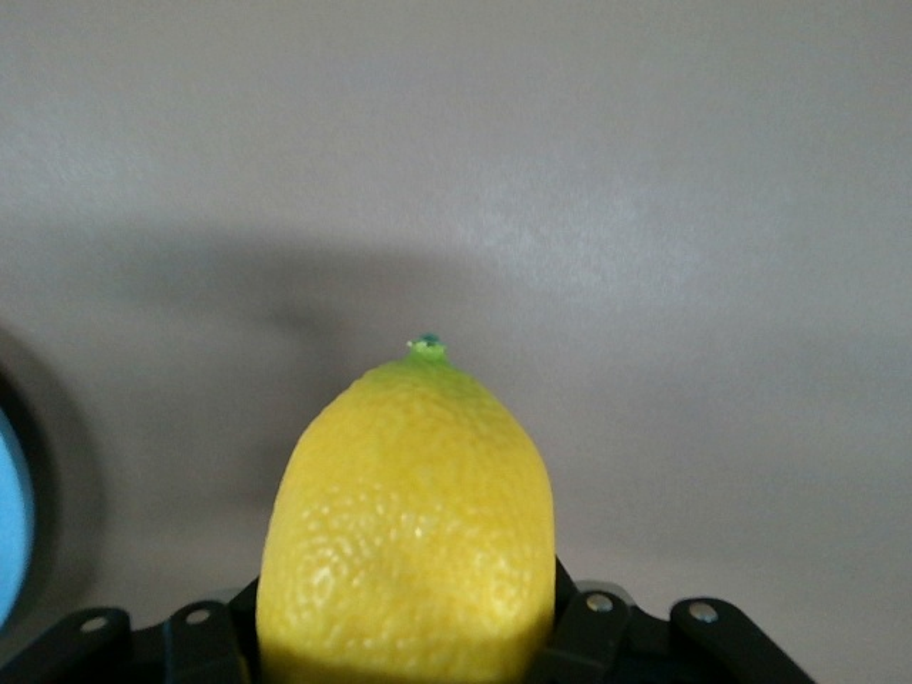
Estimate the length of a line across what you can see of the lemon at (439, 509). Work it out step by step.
Real span ≈ 5.5 cm
Opposite edges: (274, 509), (552, 509)
Span in pixels = 552 - 274 = 278 px
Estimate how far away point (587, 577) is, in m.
0.26
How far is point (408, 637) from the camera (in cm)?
8.8
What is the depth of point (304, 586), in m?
0.09
